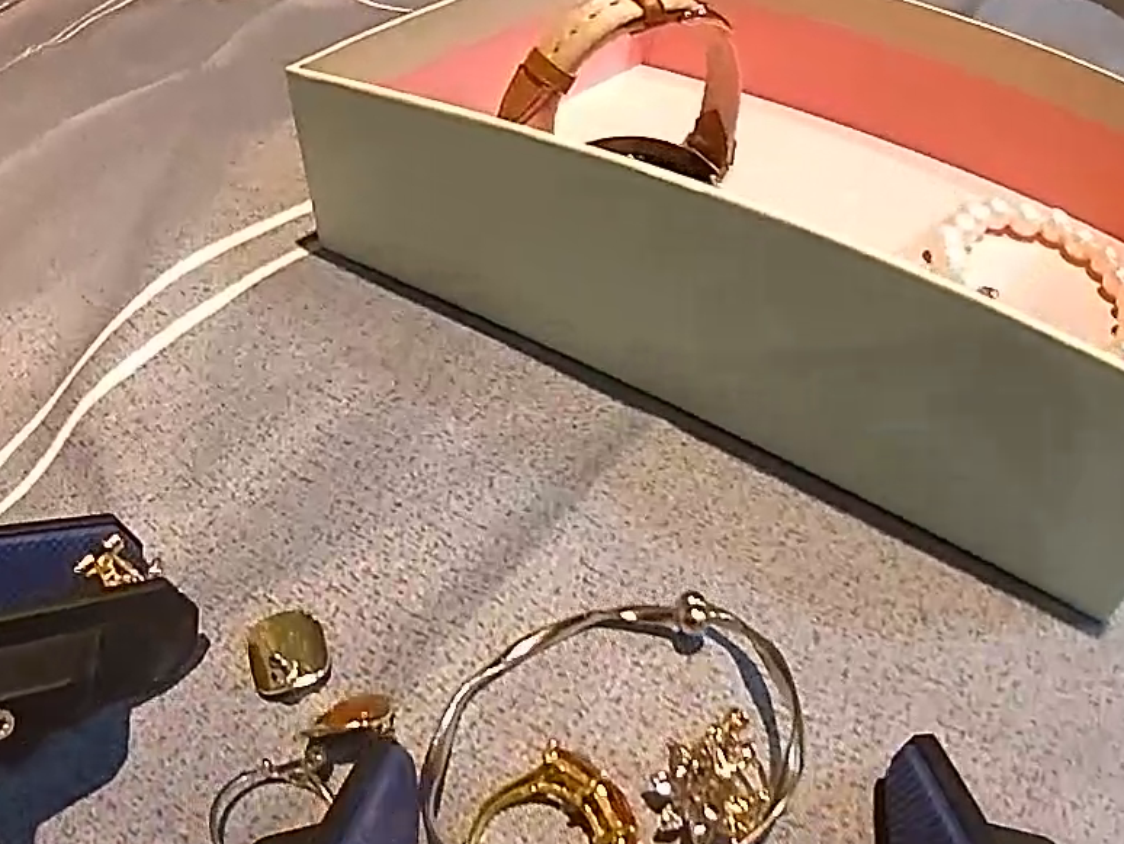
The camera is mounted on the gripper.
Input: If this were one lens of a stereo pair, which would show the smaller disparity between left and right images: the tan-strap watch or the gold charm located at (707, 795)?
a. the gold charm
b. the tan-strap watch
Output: b
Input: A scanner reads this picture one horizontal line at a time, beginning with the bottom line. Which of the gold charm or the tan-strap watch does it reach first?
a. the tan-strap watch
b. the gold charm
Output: b
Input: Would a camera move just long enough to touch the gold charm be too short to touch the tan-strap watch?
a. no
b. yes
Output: b
